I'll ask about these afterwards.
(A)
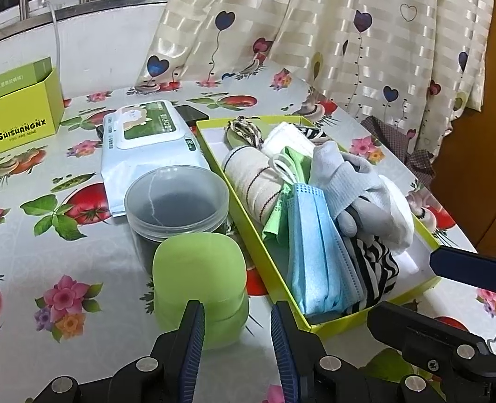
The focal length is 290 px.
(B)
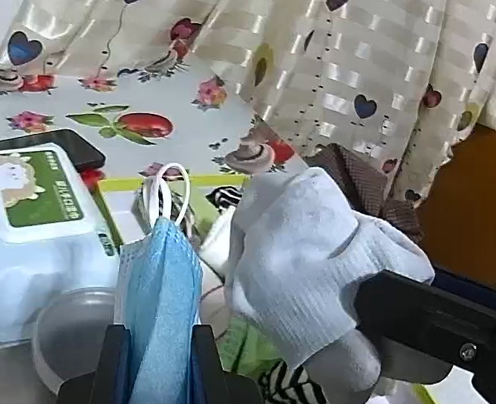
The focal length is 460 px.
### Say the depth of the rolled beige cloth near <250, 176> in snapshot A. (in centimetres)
23.2 centimetres.

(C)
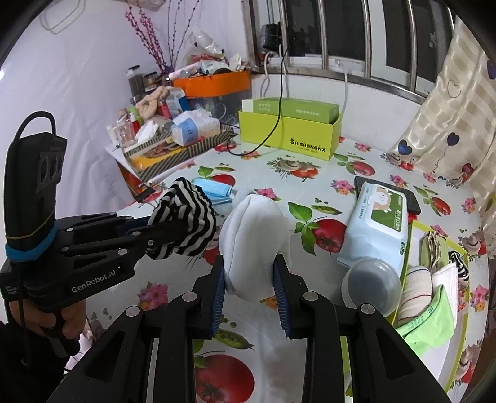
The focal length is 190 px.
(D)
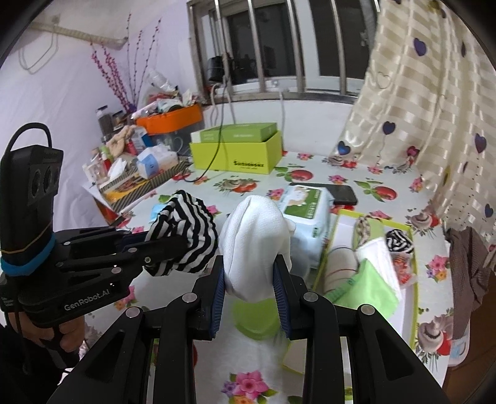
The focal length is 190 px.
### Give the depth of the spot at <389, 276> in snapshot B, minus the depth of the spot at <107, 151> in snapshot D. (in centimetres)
-58.6 centimetres.

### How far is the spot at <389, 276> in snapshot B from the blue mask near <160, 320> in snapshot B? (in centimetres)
6.8 centimetres.

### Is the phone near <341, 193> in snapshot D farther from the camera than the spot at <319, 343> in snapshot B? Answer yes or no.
Yes.

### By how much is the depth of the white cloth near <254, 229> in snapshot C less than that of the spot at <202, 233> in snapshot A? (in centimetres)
4.6 centimetres.

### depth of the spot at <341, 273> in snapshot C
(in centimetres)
22.5 centimetres.

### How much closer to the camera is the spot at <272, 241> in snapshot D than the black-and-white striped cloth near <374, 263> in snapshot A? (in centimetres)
7.6 centimetres.

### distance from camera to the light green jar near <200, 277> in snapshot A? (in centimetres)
13.4 centimetres.

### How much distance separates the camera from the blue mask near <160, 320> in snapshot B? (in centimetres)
10.6 centimetres.

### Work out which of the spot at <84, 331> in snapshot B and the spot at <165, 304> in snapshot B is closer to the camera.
The spot at <165, 304> in snapshot B.

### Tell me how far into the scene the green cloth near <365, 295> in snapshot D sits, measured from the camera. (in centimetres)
18.6 centimetres.

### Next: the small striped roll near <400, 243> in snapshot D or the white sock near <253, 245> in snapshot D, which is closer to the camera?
The white sock.

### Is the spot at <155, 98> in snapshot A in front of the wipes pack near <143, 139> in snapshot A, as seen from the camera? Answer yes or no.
No.

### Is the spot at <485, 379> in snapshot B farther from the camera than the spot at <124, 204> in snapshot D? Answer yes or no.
No.

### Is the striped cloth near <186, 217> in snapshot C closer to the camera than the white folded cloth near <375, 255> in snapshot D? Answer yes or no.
Yes.

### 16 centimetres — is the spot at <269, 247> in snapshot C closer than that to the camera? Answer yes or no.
Yes.

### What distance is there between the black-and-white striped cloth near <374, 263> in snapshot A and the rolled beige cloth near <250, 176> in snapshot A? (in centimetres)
11.8 centimetres.

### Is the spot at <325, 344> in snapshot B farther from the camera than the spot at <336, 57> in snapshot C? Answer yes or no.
No.

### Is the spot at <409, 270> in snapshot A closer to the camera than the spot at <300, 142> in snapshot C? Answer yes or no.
Yes.

